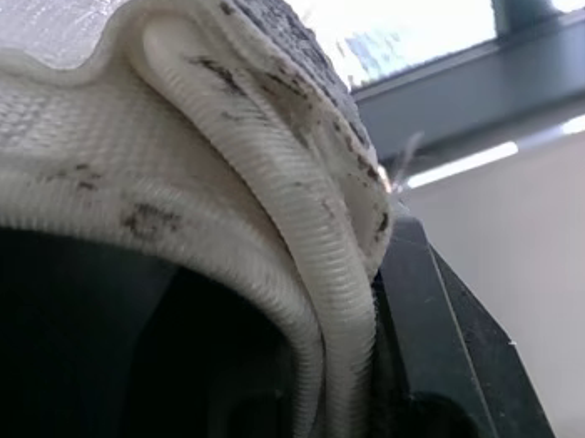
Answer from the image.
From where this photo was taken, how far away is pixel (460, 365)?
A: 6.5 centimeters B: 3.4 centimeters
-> A
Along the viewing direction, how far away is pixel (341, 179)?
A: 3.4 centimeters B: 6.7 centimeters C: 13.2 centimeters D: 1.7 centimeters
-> B
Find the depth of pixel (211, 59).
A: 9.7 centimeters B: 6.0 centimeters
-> B
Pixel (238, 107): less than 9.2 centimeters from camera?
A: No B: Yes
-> B
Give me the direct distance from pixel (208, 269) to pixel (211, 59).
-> 1.9 centimeters
